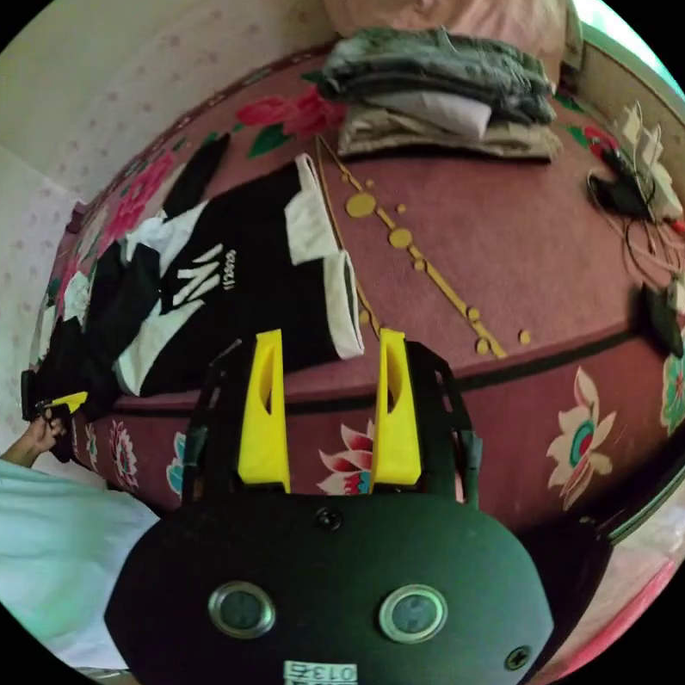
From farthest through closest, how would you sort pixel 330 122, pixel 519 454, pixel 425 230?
pixel 330 122 > pixel 425 230 > pixel 519 454

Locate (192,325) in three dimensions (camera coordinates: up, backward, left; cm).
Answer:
(2.8, -37.5, 26.4)

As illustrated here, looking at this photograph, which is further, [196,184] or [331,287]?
[196,184]

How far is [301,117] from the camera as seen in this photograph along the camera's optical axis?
0.52m

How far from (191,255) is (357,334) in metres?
0.39

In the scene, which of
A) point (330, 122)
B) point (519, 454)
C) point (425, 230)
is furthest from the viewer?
point (330, 122)

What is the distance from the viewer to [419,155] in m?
0.36

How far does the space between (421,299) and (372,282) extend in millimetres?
73

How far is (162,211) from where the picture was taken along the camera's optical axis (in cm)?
55.0

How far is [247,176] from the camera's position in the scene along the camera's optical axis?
0.50 metres

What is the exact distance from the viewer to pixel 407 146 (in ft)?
1.22

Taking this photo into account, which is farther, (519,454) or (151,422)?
(151,422)

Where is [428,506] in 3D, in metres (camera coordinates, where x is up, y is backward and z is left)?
(-0.039, -0.049, -0.021)

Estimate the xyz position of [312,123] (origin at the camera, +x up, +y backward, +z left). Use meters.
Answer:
(0.590, -0.489, 0.070)

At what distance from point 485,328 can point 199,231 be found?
0.56m

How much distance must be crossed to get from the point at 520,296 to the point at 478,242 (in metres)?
0.10

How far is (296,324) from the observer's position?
0.32 meters

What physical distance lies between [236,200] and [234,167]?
24.8 cm

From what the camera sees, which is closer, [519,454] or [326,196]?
[519,454]

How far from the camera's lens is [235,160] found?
545 mm

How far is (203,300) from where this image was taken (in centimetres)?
38.4

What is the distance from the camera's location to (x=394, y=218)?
1.140 feet

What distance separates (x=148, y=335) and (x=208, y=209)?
30.0cm
